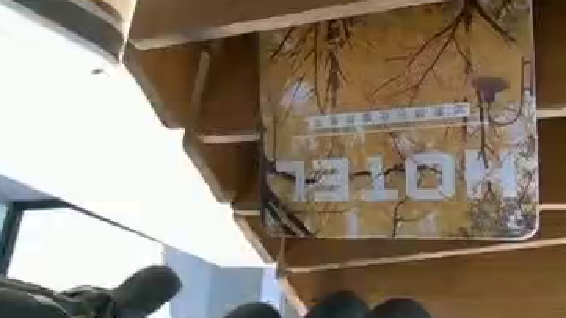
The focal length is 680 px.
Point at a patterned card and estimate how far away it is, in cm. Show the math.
Position in the image: (399, 88)
Endpoints: (262, 120), (534, 114)
Size in the image = √((534 - 262)² + (120 - 114)²) = 272 px
Real size ≈ 5.2 cm
Depth = focal length × real size / size in the image = 680 × 5.2 / 272 = 13.0 cm
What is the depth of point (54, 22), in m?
0.254
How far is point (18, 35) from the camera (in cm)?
25.4
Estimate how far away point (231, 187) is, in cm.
16.2
